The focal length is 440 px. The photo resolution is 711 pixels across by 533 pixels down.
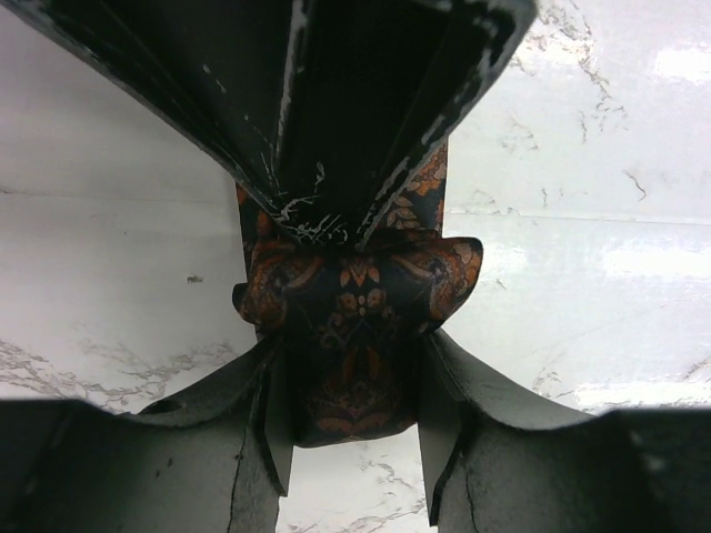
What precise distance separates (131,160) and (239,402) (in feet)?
0.319

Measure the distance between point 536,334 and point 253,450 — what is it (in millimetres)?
134

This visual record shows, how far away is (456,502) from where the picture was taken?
3.10 inches

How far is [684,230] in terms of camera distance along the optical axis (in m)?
0.167

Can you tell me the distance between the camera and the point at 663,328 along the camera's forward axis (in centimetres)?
18.1

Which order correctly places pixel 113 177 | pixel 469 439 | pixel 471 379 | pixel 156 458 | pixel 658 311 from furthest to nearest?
1. pixel 658 311
2. pixel 113 177
3. pixel 471 379
4. pixel 469 439
5. pixel 156 458

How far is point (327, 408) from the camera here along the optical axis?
0.121m

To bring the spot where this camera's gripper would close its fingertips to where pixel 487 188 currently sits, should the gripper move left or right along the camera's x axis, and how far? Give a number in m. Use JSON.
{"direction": "right", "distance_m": 0.045}

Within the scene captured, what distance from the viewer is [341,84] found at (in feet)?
0.214

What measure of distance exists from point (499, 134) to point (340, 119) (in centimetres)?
9.3

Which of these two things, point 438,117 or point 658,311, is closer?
point 438,117

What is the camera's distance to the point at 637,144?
154mm

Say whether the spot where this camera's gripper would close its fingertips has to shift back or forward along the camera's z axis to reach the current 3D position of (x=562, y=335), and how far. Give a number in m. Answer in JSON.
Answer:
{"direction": "forward", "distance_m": 0.027}

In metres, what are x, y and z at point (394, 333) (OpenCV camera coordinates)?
(0.009, 0.017, 0.116)

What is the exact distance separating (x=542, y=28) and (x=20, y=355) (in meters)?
0.209

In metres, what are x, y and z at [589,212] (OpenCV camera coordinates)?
(0.084, -0.021, 0.160)

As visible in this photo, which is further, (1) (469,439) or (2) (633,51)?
(2) (633,51)

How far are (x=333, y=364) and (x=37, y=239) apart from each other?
10.7 centimetres

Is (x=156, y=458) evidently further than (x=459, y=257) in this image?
No

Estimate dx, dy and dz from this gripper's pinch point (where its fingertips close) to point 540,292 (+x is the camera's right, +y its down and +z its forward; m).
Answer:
(0.071, -0.009, 0.019)

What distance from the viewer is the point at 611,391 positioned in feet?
0.617

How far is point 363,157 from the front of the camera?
0.264 feet

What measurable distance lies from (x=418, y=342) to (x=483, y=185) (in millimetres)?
65

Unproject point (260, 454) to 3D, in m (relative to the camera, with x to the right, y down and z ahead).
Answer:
(-0.018, 0.033, 0.078)

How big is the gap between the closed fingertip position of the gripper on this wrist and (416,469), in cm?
8.3

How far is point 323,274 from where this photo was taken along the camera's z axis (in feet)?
0.357

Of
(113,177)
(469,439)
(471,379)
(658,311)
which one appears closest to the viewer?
(469,439)
